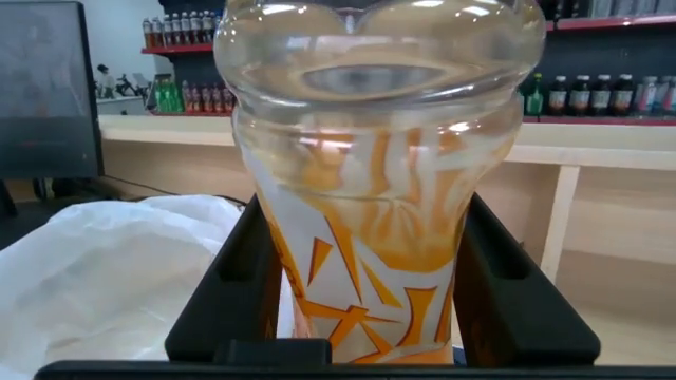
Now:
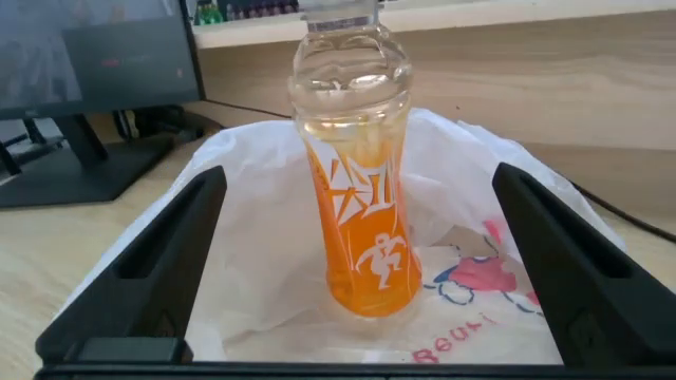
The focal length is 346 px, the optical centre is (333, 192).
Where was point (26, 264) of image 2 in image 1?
out of view
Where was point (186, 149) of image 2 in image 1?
hidden
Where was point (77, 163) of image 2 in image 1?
out of view
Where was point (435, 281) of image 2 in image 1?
hidden
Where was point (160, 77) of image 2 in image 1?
[68, 157]
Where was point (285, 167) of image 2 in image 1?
[116, 229]
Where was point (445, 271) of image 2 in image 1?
hidden
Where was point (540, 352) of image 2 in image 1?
hidden
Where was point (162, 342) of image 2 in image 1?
on the gripper
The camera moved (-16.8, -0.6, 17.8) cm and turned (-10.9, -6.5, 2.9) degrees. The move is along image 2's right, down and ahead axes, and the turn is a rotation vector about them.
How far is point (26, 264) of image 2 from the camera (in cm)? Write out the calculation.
In image 1: out of view, so can't triangulate
Estimated depth ≈ 36.6 cm
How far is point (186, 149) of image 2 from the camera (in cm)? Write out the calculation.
In image 1: hidden, so can't triangulate
Estimated depth ≈ 57.7 cm
